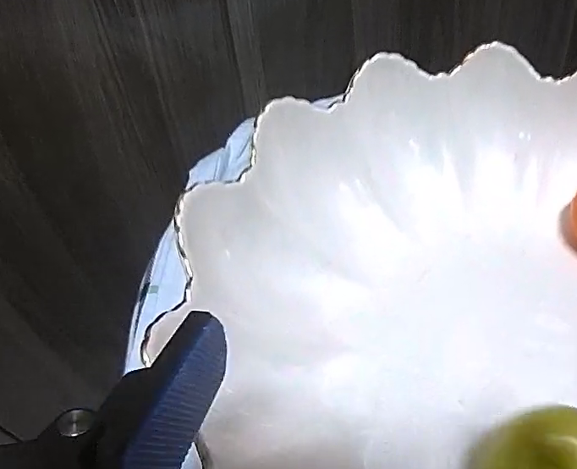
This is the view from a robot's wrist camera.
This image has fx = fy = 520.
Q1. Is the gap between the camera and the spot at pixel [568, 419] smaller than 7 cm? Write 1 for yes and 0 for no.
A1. 0

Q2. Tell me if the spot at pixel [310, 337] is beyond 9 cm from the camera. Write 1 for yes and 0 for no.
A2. 1

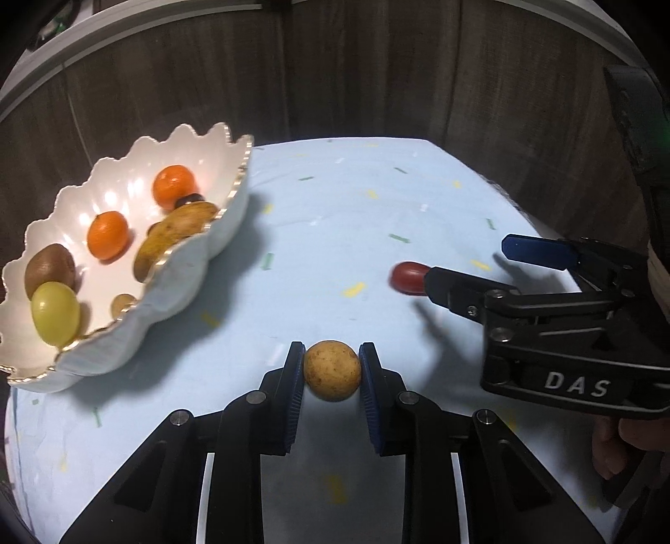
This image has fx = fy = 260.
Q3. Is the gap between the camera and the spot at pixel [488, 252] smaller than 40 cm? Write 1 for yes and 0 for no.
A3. 1

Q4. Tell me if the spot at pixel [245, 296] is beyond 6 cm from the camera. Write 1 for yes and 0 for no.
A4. 1

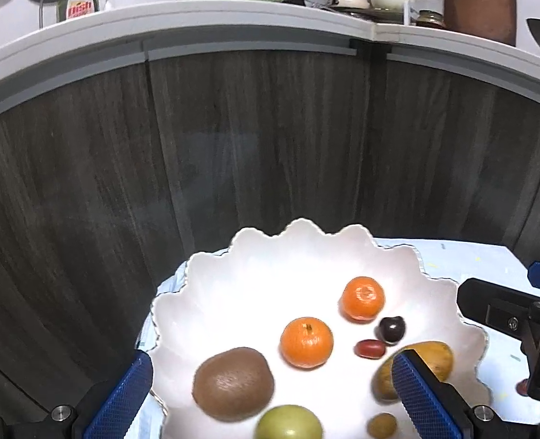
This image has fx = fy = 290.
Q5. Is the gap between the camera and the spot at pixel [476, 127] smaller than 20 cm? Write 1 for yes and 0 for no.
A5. 0

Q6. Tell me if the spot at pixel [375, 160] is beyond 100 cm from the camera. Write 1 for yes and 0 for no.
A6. 0

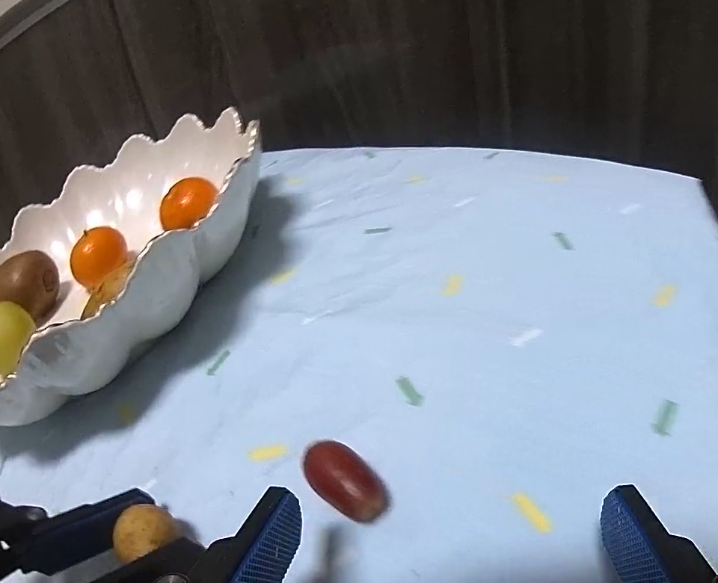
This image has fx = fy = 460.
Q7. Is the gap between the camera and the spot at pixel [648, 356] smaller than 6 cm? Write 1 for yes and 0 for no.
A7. 0

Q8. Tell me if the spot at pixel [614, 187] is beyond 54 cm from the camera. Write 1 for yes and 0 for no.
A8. 0

